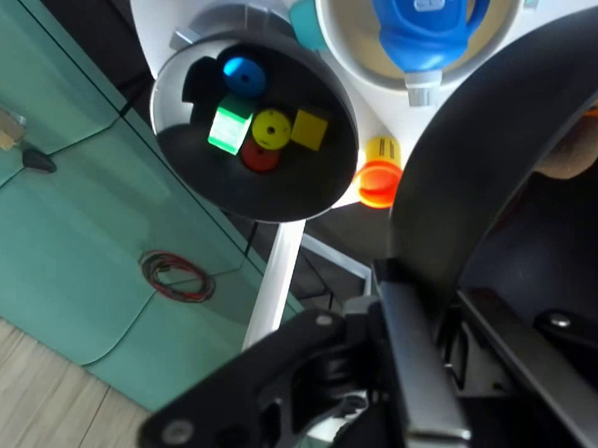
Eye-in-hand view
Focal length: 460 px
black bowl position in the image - (x=474, y=156)
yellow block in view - True.
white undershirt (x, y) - No white undershirt visible.
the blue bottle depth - 0.268 metres.
